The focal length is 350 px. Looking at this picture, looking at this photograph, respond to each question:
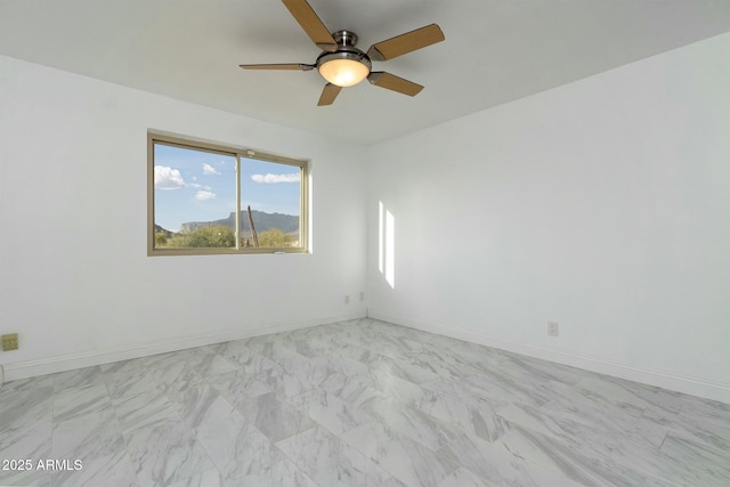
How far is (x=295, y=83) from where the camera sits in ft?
9.73

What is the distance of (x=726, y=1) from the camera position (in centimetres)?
201

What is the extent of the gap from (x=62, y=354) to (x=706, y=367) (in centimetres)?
475

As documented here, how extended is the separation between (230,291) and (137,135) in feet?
5.63

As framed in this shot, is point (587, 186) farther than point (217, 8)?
Yes

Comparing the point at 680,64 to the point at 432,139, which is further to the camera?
the point at 432,139

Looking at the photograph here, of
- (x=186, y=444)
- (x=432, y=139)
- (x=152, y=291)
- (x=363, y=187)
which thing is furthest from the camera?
(x=363, y=187)

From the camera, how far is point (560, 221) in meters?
3.06

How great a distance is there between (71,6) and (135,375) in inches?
98.6

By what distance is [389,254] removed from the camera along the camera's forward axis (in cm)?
459

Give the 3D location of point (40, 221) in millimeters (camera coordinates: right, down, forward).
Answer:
(-2534, -169, 2723)

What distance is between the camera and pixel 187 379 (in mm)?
2635

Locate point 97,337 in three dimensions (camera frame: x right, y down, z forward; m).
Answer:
(-2.26, 0.79, 2.94)

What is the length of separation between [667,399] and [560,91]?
8.18 ft

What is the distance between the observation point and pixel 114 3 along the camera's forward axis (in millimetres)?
2025

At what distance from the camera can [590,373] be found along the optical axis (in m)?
2.79

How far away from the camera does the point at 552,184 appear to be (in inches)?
123

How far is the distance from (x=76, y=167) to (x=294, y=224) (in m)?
2.18

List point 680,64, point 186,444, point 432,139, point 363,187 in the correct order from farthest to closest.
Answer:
point 363,187 > point 432,139 > point 680,64 > point 186,444

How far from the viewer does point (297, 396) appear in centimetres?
237

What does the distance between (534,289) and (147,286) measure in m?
3.57

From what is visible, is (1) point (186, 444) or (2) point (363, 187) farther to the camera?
(2) point (363, 187)

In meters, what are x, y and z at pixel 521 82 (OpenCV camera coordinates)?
(1.34, -1.38, 2.98)
